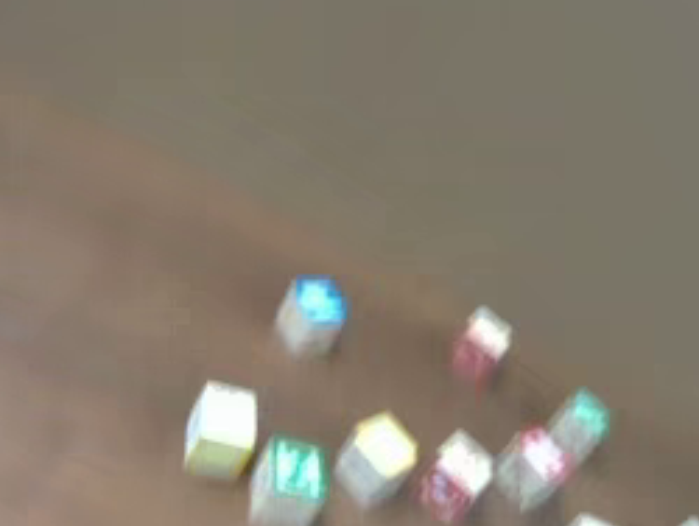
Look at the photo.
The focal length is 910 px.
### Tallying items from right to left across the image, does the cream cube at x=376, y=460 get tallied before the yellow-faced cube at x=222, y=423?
Yes

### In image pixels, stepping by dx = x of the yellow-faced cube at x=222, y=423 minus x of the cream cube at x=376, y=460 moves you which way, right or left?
Left

